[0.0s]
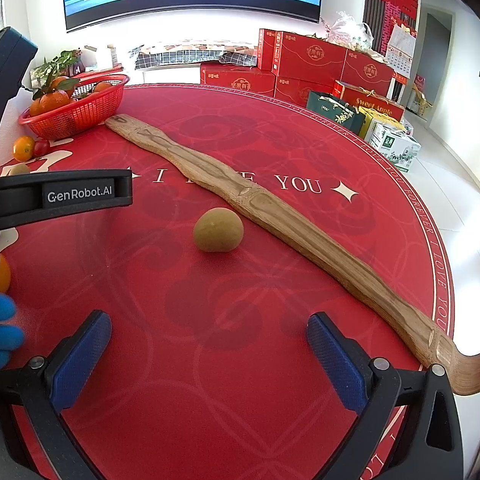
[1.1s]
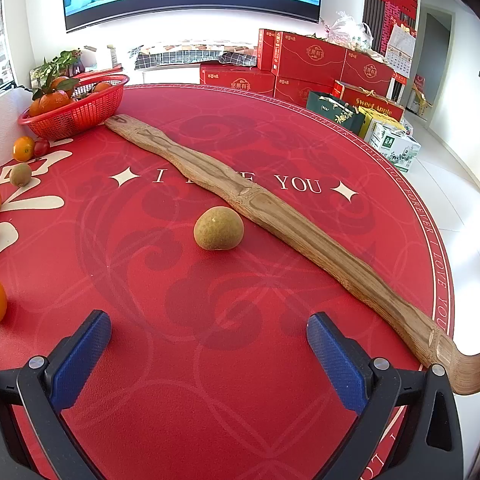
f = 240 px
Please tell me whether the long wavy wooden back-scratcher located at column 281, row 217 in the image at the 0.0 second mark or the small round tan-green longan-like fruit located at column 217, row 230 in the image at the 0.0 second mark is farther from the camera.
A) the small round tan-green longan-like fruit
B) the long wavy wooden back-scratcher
B
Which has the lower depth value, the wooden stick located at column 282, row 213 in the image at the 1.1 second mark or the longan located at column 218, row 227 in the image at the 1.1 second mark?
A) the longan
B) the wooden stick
A
